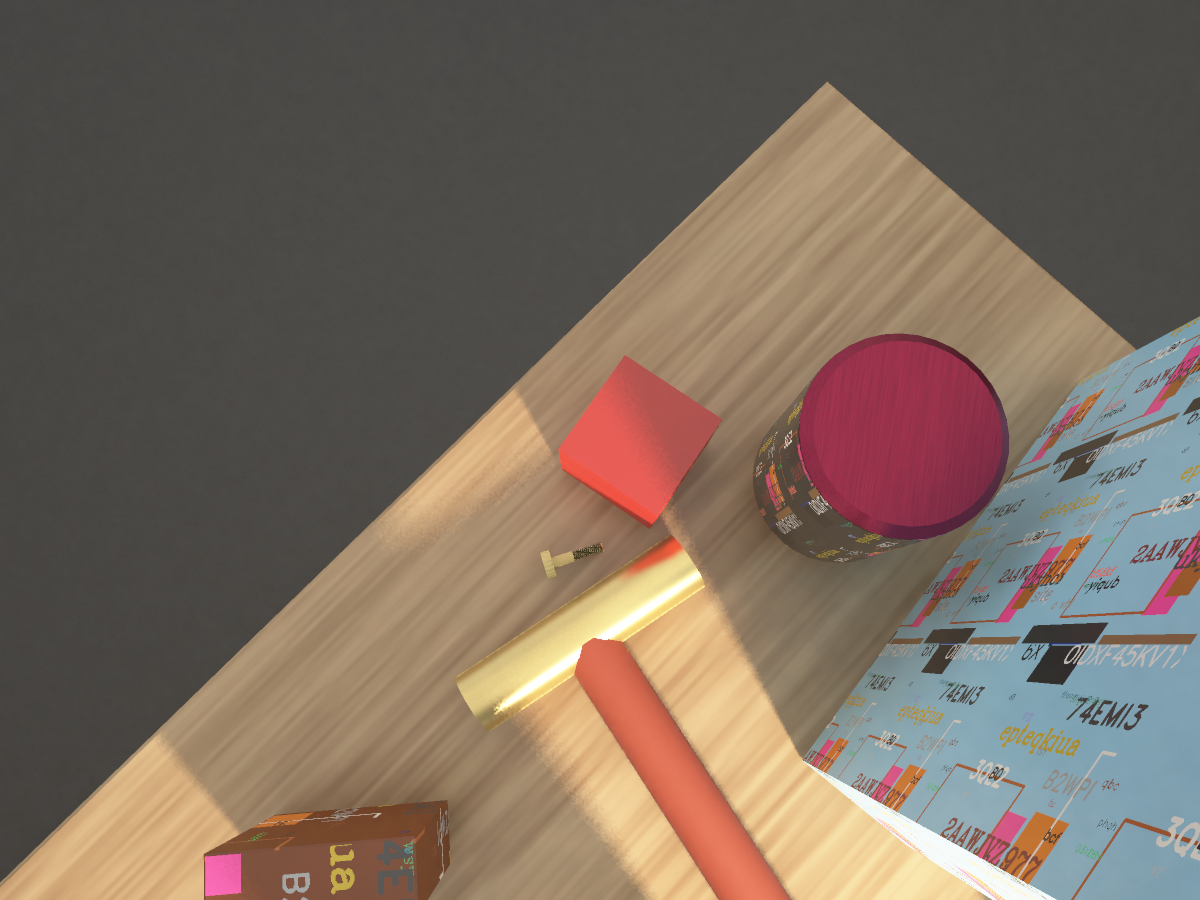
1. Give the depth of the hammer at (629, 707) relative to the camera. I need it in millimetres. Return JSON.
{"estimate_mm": 412}
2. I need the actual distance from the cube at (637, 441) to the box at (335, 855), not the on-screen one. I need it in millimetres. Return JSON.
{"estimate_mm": 190}
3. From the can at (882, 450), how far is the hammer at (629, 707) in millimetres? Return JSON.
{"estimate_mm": 151}
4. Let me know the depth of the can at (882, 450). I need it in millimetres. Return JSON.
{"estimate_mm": 347}
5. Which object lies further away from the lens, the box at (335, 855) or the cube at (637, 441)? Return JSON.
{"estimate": "cube"}
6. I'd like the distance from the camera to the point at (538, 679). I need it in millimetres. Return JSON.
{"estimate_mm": 415}
